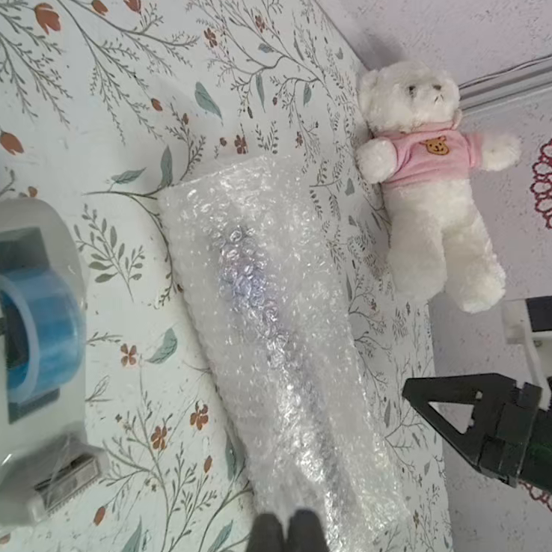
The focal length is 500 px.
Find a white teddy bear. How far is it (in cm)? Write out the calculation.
Position in the image: (419, 155)
Edges: (421, 301), (443, 75)
Size in the image = √((443 - 421)² + (301 - 75)²) = 227 px
Physical size ≈ 27.8 cm
Depth = focal length · physical size / size in the image = 500 · 27.8 / 227 = 61.2 cm
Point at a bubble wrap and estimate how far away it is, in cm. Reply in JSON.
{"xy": [254, 270], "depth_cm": 32.0}
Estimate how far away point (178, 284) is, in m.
0.309
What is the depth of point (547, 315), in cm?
40.7
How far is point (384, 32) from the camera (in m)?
0.706
